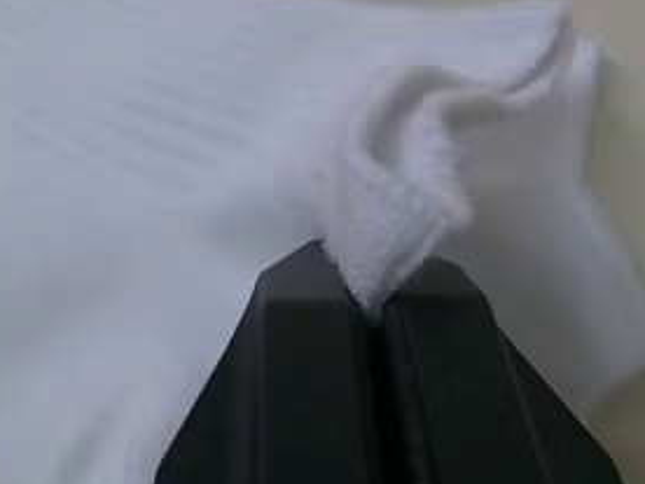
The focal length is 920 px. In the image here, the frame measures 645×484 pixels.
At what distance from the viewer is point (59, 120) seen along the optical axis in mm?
144

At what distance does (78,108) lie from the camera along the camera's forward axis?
0.469 feet

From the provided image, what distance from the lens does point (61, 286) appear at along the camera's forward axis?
0.418 ft

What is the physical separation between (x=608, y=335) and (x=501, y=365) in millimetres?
41

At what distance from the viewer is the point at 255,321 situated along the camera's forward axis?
0.072m

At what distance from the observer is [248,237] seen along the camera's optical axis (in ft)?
0.368

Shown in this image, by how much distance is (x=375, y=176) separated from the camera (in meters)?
0.086

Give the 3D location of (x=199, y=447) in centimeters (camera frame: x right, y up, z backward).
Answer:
(-0.9, -1.4, -6.6)

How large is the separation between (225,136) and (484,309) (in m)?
0.060

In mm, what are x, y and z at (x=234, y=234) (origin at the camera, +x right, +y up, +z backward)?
(-11, 1, -114)

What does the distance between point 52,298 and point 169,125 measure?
2.9 cm

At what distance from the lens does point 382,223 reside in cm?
8.1

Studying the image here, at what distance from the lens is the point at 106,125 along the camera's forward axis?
0.453 ft

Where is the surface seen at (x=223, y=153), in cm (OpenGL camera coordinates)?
(-1.3, 1.2, -12.3)

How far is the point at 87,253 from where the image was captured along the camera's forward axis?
127mm

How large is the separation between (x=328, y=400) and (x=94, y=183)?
7.7 cm

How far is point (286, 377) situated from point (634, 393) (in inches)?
2.43
